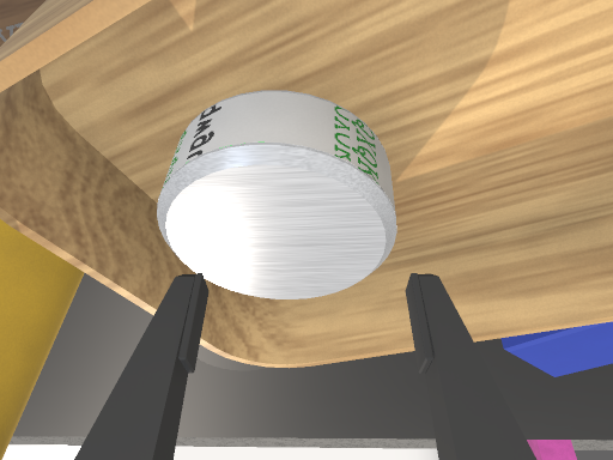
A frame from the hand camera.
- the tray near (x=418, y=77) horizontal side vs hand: Right
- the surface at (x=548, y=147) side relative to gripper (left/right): Right
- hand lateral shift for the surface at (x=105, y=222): Left by 8 centimetres
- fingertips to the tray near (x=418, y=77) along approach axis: 5 centimetres
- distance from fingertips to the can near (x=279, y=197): 3 centimetres
